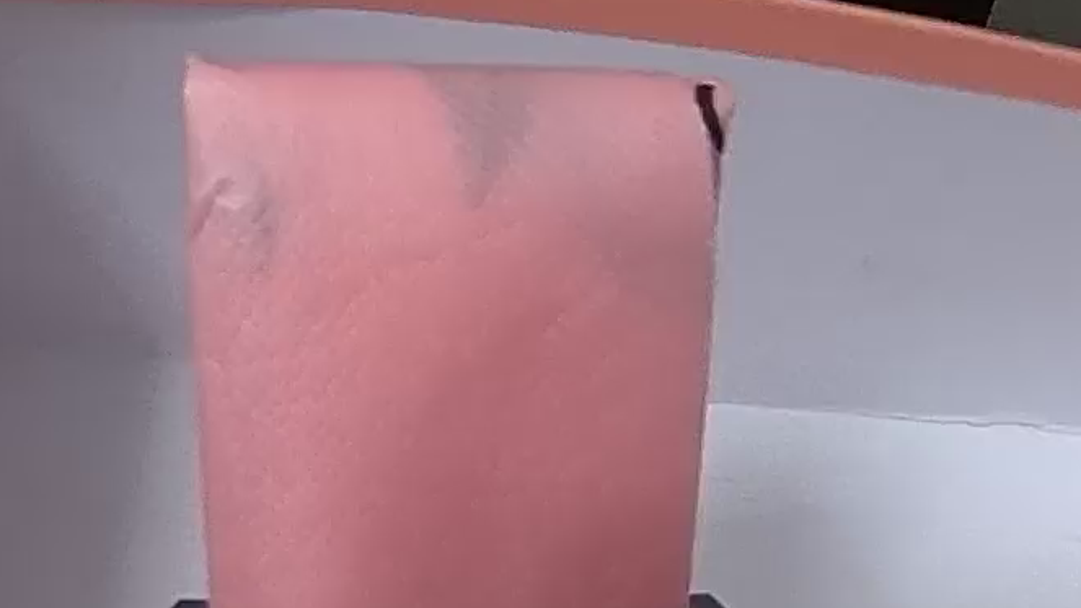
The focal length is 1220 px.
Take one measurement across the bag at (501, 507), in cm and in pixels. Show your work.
Actual span ≈ 4.2 cm
Endpoints: (203, 504), (698, 509)
Span in pixels = √((698 − 203)² + (509 − 504)²) = 495 px
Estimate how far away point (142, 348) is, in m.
0.271
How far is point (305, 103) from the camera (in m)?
0.088
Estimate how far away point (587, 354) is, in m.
0.095
